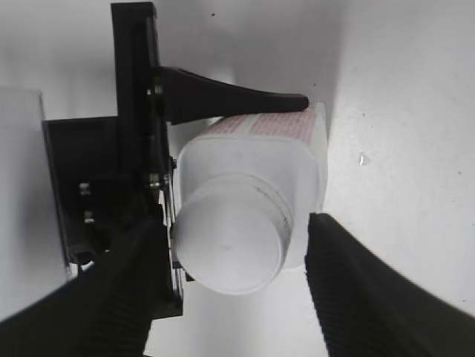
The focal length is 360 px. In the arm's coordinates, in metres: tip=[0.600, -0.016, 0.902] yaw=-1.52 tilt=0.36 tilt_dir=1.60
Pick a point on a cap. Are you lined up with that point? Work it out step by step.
Cap: pixel (231, 245)
Going straight down, the gripper lands at: (235, 241)
Error right in the image ≈ 0.002 m
Error up in the image ≈ 0.006 m
Image right, in the arm's axes = (cos(yaw), sin(yaw)) = (cos(-1.52), sin(-1.52)) = (0.051, -0.999)
Image up, in the arm's axes = (-sin(yaw), cos(yaw)) = (0.999, 0.051)
Move = error right × image right + error up × image up = 0.002 × (0.051, -0.999) + 0.006 × (0.999, 0.051) = (0.006, -0.002) m
Goal = tip + move = (0.600, -0.016) + (0.006, -0.002) = (0.606, -0.018) m
Length of the move = √(0.006² + (-0.002)²) = 0.006 m
Lined up (within 0.02 m)? 0.006 < 0.02, so yes
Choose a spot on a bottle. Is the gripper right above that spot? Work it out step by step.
Bottle: pixel (252, 172)
Going straight down, the gripper lands at: (235, 241)
Error right in the image ≈ 0.003 m
Error up in the image ≈ 0.023 m
Image right, in the arm's axes = (cos(yaw), sin(yaw)) = (cos(-1.52), sin(-1.52)) = (0.051, -0.999)
Image up, in the arm's axes = (-sin(yaw), cos(yaw)) = (0.999, 0.051)
Move = error right × image right + error up × image up = 0.003 × (0.051, -0.999) + 0.023 × (0.999, 0.051) = (0.023, -0.002) m
Goal = tip + move = (0.600, -0.016) + (0.023, -0.002) = (0.623, -0.018) m
Length of the move = √(0.023² + (-0.002)²) = 0.023 m
Lined up (within 0.02 m)? 0.023 ≥ 0.02, so no
